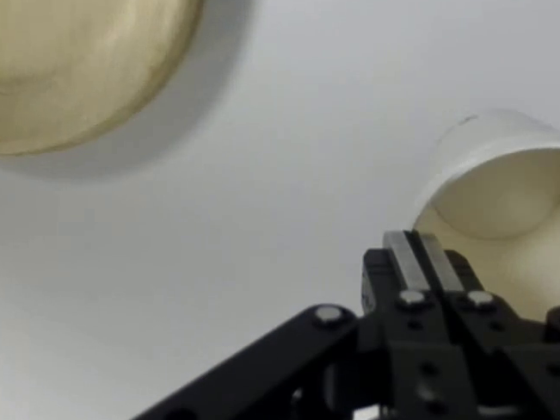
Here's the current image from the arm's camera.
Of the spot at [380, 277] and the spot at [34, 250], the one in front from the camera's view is the spot at [380, 277].
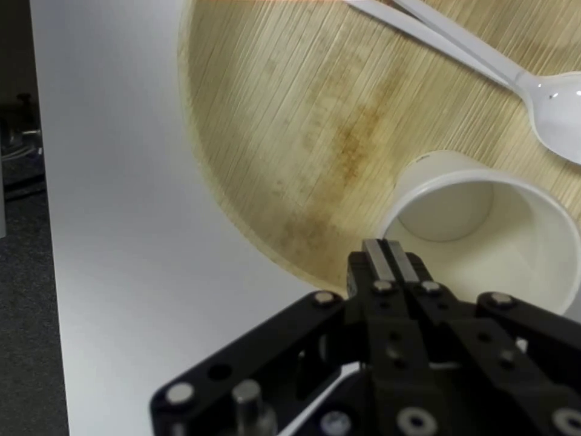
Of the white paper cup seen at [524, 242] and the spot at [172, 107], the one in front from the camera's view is the white paper cup seen at [524, 242].
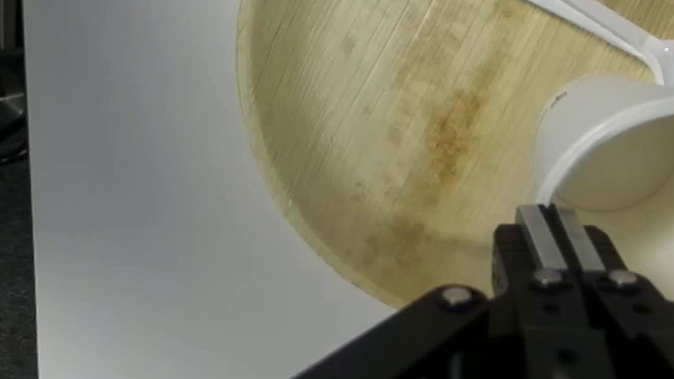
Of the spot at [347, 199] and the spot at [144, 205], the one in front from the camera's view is the spot at [347, 199].
